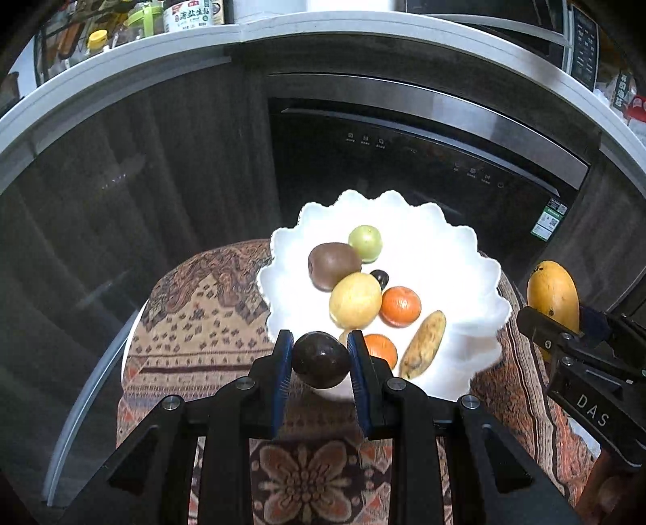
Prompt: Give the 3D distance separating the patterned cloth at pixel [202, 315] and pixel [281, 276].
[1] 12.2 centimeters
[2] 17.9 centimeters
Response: 1

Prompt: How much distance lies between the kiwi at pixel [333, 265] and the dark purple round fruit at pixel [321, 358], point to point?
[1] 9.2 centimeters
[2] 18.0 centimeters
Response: 2

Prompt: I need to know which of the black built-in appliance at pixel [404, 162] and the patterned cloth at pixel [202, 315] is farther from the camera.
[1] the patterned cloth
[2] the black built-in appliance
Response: 2

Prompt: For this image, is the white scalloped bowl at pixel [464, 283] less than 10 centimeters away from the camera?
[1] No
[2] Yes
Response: 1

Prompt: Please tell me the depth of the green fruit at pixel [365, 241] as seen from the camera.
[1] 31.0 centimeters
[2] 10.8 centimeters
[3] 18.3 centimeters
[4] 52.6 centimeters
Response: 1

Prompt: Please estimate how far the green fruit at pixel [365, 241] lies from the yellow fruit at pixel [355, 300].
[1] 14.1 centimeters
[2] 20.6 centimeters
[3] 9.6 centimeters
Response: 3

